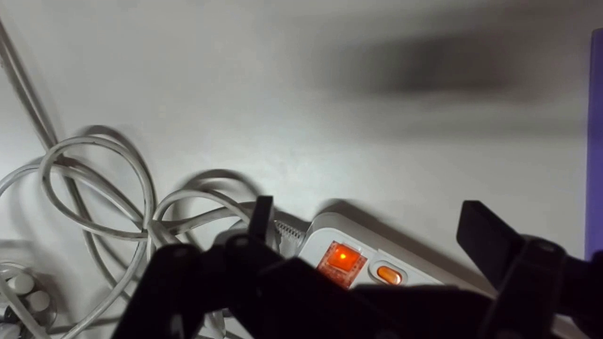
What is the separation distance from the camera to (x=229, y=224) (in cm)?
33.6

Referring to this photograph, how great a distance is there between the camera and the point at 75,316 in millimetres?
394

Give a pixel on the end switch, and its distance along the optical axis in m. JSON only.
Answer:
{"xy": [389, 275], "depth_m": 0.285}

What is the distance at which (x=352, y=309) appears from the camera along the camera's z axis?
3.00 inches

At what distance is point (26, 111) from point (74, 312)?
227 mm

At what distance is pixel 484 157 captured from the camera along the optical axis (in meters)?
0.287

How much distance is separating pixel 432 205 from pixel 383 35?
0.149 metres

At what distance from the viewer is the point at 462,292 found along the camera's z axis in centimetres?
9.7

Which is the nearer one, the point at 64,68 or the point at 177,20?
the point at 177,20

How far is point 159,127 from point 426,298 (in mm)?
290

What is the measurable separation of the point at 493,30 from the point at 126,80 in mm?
307

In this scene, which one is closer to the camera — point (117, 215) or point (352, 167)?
point (352, 167)

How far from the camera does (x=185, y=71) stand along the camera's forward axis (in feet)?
0.987

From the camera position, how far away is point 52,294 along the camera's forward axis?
1.277ft

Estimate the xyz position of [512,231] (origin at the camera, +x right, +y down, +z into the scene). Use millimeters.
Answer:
(78, 23, 129)

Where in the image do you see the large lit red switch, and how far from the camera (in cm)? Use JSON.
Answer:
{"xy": [343, 258], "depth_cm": 28.6}

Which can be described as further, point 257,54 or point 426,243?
point 426,243

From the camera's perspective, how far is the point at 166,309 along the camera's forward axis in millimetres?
84

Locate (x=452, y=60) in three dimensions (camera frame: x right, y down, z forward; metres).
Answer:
(0.117, -0.086, 0.271)
